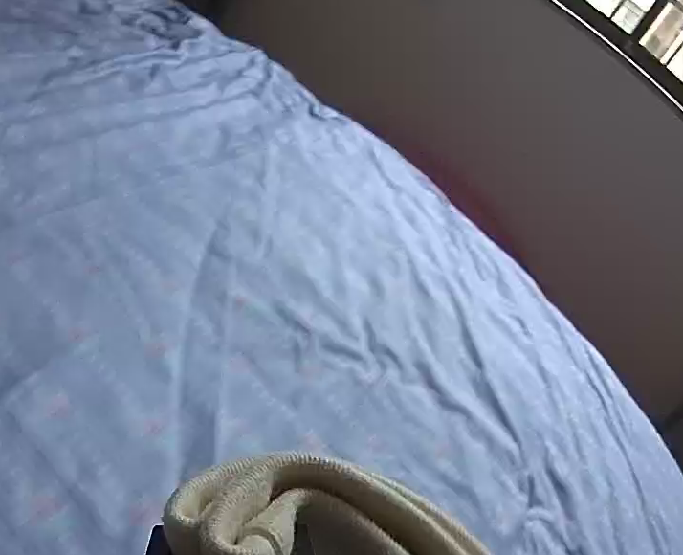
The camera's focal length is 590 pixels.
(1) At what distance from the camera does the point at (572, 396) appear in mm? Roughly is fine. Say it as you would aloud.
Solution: seven hundred thirty-four millimetres
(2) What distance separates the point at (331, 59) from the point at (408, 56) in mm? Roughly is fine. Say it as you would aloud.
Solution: two hundred fifty-nine millimetres
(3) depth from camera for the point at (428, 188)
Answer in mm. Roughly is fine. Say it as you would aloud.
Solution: nine hundred forty-nine millimetres
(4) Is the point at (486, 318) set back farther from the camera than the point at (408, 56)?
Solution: no
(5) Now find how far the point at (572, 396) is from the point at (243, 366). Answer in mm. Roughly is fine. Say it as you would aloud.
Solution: four hundred eighty-four millimetres
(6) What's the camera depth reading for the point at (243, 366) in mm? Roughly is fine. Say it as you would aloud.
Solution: four hundred fifty-seven millimetres
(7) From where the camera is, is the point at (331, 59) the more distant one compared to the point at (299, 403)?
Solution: yes
